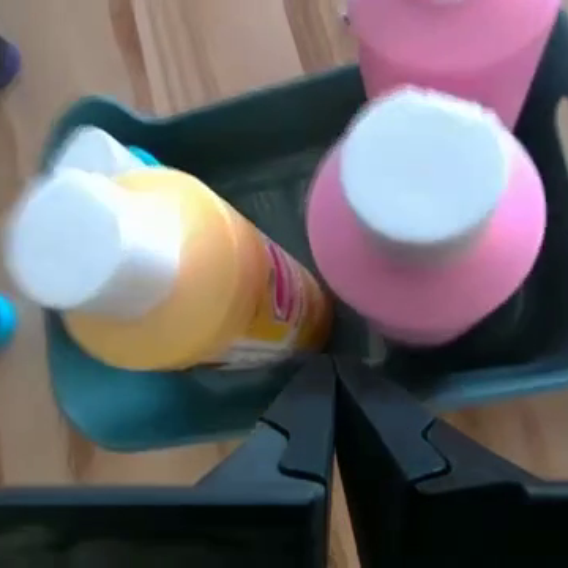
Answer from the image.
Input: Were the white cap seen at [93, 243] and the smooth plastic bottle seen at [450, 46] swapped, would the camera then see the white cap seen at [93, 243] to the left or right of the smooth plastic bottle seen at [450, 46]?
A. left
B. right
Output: B
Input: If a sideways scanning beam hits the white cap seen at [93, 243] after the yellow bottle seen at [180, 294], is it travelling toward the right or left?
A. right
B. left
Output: B
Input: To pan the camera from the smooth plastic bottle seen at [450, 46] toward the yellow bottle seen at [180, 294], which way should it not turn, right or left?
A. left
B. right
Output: B
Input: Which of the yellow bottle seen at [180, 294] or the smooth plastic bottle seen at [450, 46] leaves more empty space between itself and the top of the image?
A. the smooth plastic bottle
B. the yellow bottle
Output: B
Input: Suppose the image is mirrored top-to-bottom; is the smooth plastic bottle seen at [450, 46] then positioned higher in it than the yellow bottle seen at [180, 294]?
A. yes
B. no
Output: B
